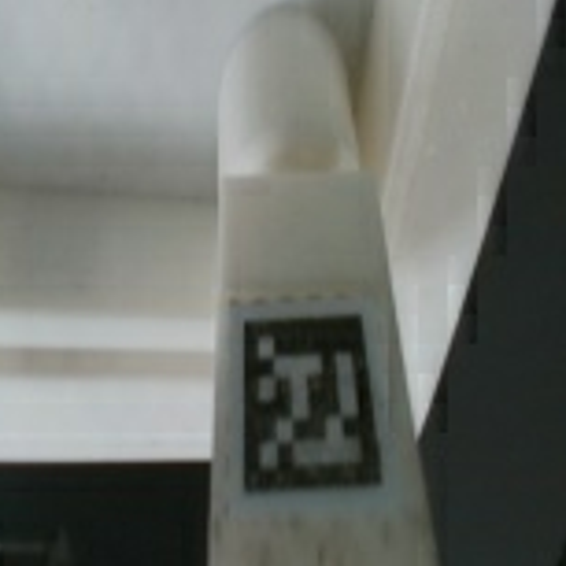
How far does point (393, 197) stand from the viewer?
0.133 metres

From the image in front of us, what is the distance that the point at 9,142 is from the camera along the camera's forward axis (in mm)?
145

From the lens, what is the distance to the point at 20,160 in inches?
5.82

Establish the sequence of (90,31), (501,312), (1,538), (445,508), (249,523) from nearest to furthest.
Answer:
(249,523) < (90,31) < (501,312) < (1,538) < (445,508)

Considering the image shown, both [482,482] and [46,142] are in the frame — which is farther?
[482,482]

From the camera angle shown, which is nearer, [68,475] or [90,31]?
[90,31]

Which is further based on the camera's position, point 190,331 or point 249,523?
point 190,331

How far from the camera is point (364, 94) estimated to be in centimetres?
14.5

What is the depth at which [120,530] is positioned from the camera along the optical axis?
0.224m

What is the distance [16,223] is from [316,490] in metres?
0.099

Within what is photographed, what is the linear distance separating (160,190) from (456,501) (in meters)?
0.149

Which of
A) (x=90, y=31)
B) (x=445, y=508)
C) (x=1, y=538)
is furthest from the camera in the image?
(x=445, y=508)

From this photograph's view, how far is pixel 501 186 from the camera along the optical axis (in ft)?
0.566

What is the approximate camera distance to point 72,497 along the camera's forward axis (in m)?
0.212

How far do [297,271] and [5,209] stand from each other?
87mm

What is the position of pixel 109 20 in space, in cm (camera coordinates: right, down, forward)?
(-4.0, -3.4, 13.5)

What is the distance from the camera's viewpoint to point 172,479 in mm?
214

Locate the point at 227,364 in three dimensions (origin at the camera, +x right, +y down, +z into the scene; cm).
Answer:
(-0.9, 0.7, 9.3)

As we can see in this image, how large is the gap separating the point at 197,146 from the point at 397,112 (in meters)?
0.054

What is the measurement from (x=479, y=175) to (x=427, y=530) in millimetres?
66

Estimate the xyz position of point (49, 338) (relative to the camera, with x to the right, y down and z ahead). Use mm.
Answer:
(-56, 7, 140)

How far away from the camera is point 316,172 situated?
0.397 feet
